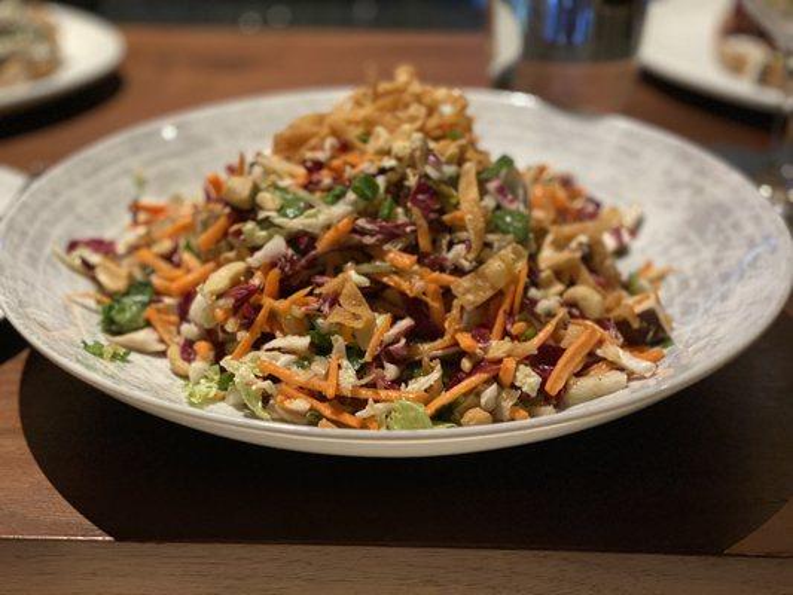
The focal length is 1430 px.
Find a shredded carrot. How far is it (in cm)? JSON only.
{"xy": [323, 408], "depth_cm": 45.3}
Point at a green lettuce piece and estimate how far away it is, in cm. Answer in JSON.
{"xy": [127, 310], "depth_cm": 51.0}
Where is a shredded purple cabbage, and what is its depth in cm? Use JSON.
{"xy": [92, 246], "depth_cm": 55.1}
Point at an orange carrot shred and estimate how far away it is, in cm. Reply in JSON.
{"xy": [457, 391], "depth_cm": 45.6}
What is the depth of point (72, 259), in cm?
53.2
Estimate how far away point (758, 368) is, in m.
0.508
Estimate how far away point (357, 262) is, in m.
0.496
